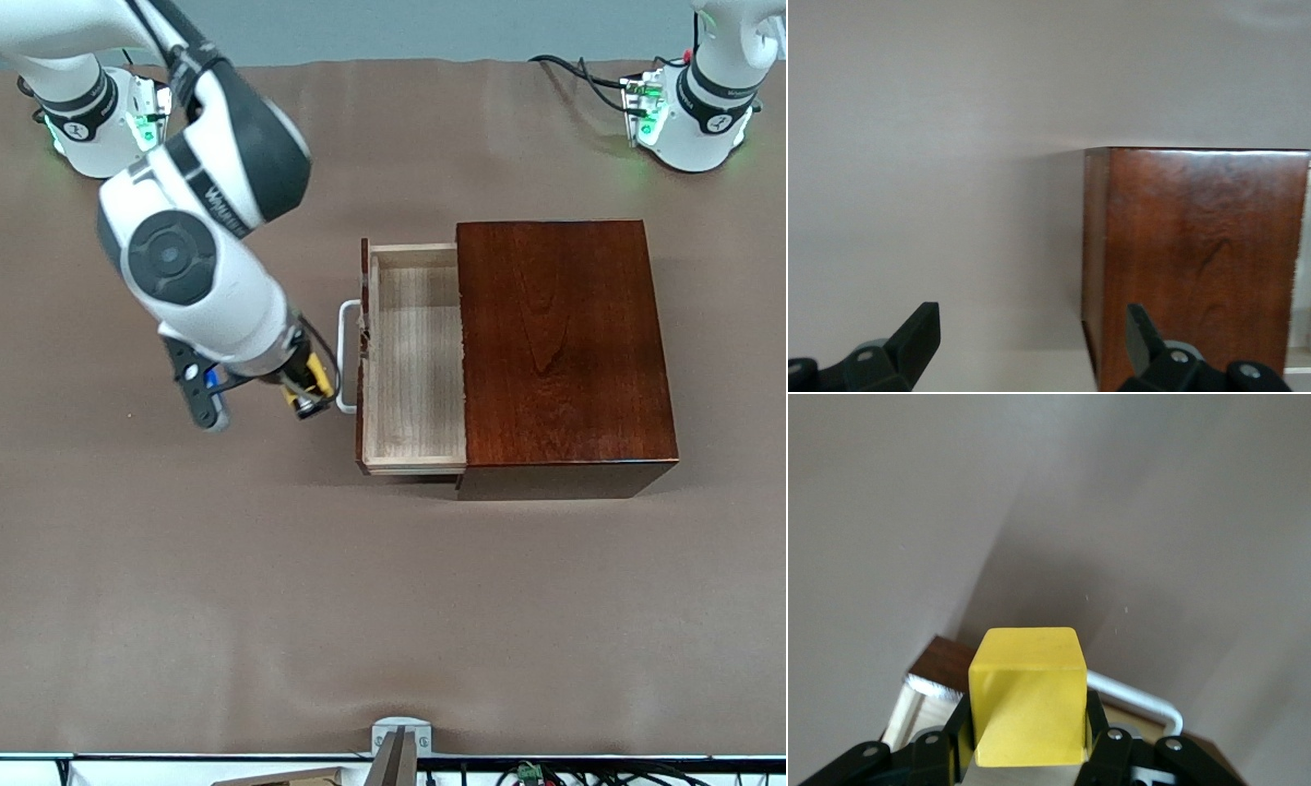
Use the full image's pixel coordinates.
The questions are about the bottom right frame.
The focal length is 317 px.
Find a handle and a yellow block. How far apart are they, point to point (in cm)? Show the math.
Handle: at (1136, 697), depth: about 28.0 cm
Yellow block: at (1027, 695), depth: about 13.5 cm
Offset across the image: about 9.9 cm
Depth offset = 28.0 - 13.5 = 14.5 cm
Total distance = sqrt(offset across the image^2 + depth offset^2) = sqrt(9.9^2 + 14.5^2) = 17.6 cm
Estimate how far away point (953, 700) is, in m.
0.232
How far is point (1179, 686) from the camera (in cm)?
45.6
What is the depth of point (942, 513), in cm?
37.2
